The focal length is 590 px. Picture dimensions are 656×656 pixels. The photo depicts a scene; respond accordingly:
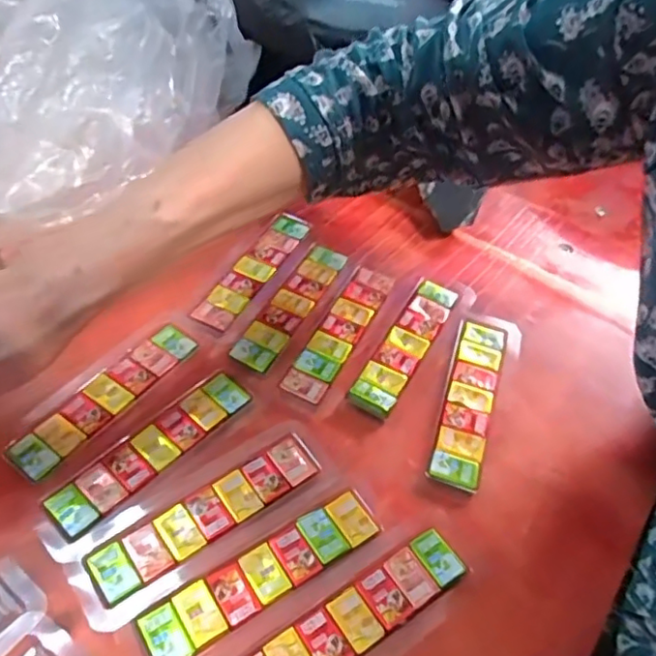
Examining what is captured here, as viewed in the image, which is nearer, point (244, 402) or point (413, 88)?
point (413, 88)

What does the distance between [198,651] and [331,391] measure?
15.5 cm

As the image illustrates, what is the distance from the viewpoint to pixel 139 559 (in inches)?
10.79

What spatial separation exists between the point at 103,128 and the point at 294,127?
0.451 feet

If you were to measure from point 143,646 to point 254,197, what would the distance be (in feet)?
0.723

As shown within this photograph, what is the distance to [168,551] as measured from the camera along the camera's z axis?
0.278 metres

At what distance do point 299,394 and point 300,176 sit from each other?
12.2 cm

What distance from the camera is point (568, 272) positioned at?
45.5 cm

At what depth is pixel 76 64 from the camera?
13.70 inches

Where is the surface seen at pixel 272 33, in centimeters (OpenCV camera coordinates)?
(-4.1, -21.6, 44.5)

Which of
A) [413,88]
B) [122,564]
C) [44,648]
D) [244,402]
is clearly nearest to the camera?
[44,648]

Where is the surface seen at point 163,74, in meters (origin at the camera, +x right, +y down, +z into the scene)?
(-0.115, -0.175, 0.415)

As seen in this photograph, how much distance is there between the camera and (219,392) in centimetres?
34.0

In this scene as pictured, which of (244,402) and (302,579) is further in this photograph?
(244,402)

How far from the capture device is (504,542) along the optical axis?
0.305 metres

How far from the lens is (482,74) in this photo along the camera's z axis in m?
0.277

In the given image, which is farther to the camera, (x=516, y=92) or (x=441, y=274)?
(x=441, y=274)

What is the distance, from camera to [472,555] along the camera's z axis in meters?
0.297

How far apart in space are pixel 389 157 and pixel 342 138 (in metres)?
0.046

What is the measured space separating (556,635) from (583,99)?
0.243 m

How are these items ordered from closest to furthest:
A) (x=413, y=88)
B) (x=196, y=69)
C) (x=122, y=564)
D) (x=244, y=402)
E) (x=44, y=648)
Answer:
1. (x=44, y=648)
2. (x=122, y=564)
3. (x=413, y=88)
4. (x=244, y=402)
5. (x=196, y=69)

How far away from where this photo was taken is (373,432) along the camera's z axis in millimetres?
342

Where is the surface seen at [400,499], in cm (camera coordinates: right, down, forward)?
(3.8, 9.2, 31.7)
